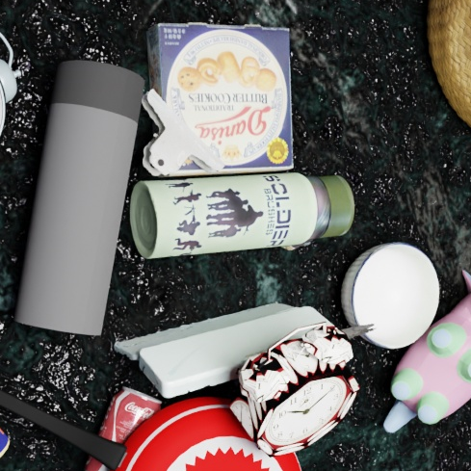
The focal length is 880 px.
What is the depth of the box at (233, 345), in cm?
88.1
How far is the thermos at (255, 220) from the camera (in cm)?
90.8
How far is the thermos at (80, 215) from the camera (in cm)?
82.4
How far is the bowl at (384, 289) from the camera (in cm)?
100.1
